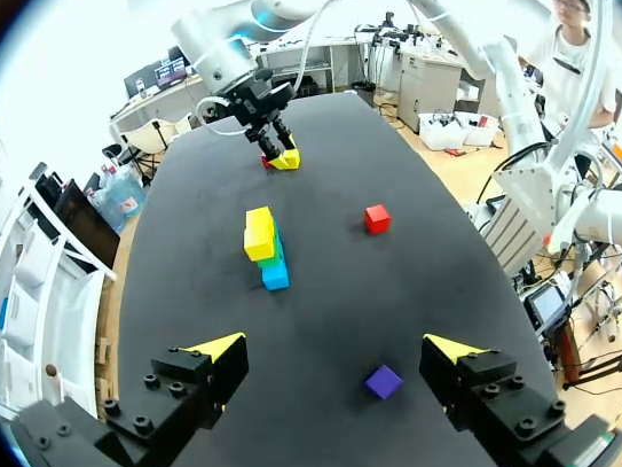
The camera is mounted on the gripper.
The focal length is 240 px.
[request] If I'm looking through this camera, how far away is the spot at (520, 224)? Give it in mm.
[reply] 476 millimeters
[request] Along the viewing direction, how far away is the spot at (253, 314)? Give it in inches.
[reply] 12.5 inches
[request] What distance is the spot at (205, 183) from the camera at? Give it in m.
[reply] 0.525 meters
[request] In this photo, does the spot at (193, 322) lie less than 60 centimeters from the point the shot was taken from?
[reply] yes
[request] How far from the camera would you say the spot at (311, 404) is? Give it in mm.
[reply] 236 millimeters
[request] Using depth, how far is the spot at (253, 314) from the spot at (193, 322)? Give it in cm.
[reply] 10.2 centimeters
